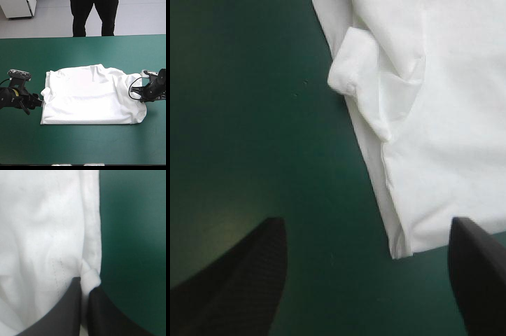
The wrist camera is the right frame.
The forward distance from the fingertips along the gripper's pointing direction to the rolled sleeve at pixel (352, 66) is 15.4cm.
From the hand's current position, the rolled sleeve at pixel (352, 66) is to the left.
